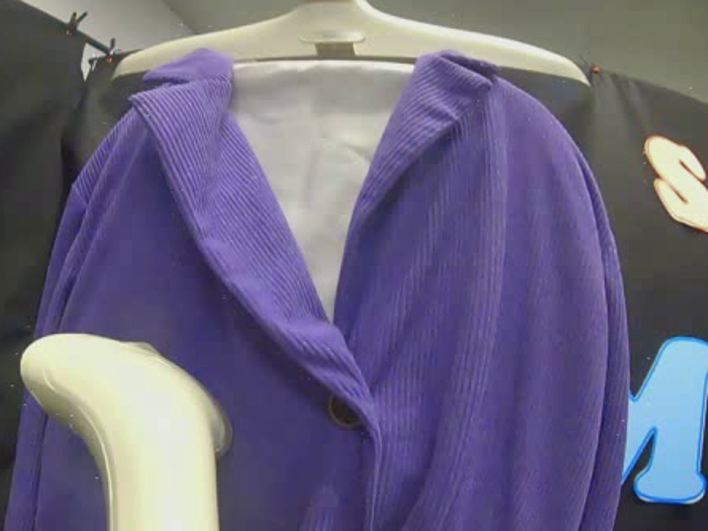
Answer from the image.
Comparing the jacket near (400, 412) with the white inner panel near (320, 158), the object at greater depth is the white inner panel.
The spot at pixel (365, 511) sits 216 millimetres from the camera.
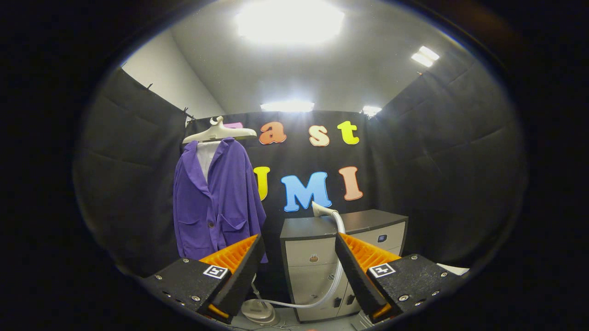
Comparing the spot at pixel (200, 151) with the grey cabinet near (313, 249), the object at greater depth is the spot at pixel (200, 151).
The purple jacket near (216, 202) sits 471 millimetres from the camera.
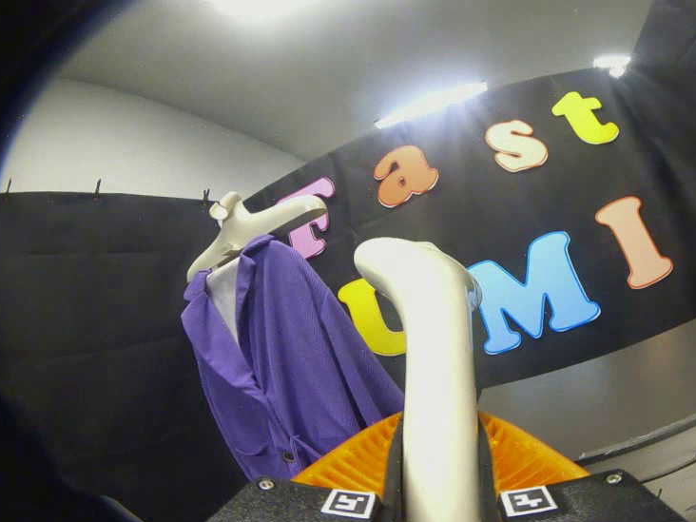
Comparing the white steamer handle near (436, 380) with the spot at pixel (204, 216), the object at greater depth is the spot at pixel (204, 216).
The spot at pixel (318, 90) sits 2344 millimetres from the camera.
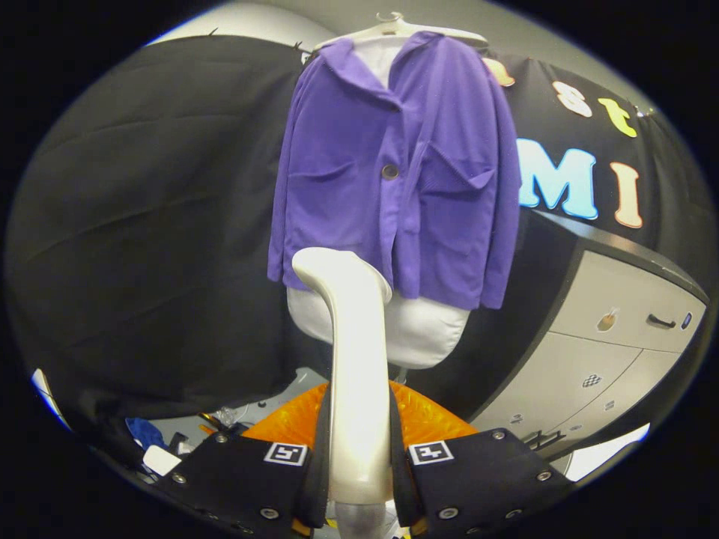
Comparing the pale padded form near (425, 329) with the orange ribbed dome near (429, 419), the object at greater depth is the pale padded form.
The white garment steamer near (354, 359) sits 113 millimetres from the camera.
